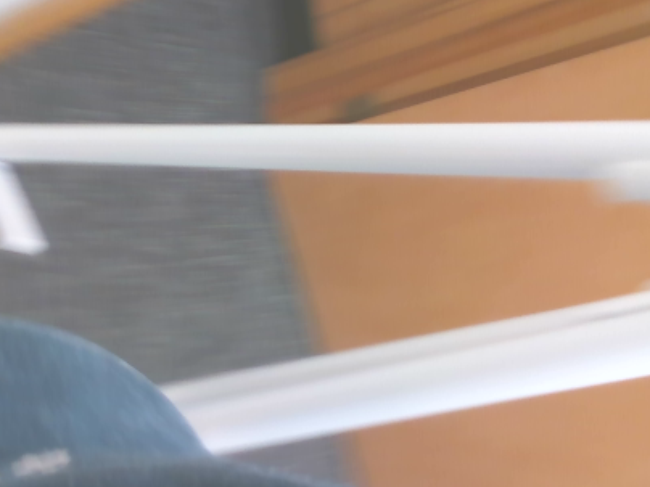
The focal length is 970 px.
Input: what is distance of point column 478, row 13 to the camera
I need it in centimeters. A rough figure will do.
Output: Approx. 168 centimeters.
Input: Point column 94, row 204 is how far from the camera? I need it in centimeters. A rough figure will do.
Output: Approx. 158 centimeters.
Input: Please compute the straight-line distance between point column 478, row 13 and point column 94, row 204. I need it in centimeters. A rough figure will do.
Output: Approx. 73 centimeters.
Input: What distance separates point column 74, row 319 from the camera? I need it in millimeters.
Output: Approx. 1527 millimeters.
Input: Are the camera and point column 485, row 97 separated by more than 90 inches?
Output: No.
